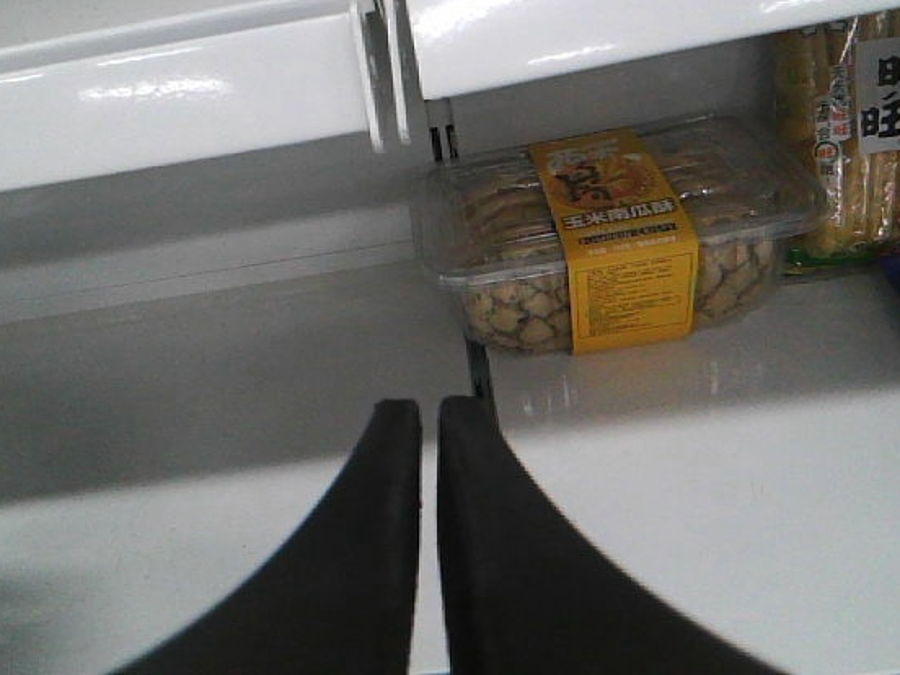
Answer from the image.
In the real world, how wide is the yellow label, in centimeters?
about 7.2cm

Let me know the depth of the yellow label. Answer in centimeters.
about 46.3cm

